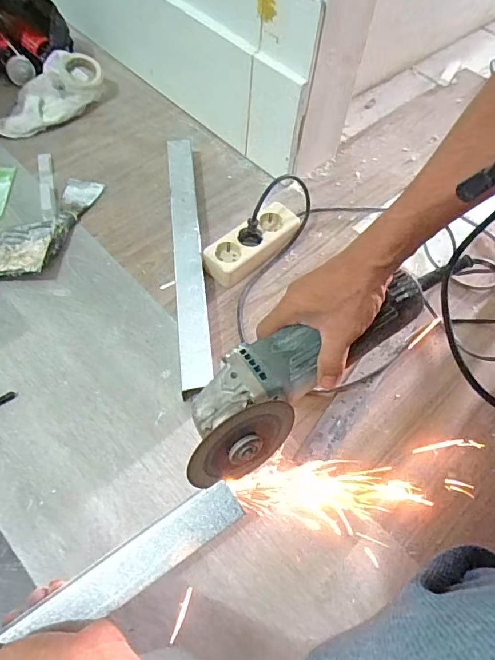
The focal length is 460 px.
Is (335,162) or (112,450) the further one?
(335,162)

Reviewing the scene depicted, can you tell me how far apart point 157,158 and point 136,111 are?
12.3 centimetres

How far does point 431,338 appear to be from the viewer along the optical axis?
2.066 feet

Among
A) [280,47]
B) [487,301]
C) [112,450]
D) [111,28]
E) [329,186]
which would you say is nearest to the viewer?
[112,450]

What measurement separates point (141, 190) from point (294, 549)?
0.566m

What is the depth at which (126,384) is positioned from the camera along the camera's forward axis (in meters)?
0.572

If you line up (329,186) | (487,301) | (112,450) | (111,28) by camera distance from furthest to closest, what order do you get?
(111,28) > (329,186) > (487,301) > (112,450)

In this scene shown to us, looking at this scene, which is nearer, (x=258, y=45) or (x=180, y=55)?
(x=258, y=45)

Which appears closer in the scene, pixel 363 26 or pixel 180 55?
pixel 363 26

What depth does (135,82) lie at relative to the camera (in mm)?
871

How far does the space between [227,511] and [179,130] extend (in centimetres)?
67.0

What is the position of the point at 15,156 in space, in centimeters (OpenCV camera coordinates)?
(-37.7, -28.1, 74.6)

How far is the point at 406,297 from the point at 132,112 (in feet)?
2.101

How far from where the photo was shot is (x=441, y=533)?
504 mm

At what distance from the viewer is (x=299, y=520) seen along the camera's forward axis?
500 mm

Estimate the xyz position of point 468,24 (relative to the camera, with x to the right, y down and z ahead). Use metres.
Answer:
(0.566, -0.781, 1.171)

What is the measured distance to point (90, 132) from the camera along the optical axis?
79.5 cm

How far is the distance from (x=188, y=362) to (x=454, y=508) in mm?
345

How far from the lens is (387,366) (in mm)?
607

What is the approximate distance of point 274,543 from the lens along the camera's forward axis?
0.490 meters

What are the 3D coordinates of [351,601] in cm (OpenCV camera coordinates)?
(10.6, 27.7, 46.8)

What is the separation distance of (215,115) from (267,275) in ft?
1.050

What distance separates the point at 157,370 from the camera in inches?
22.96
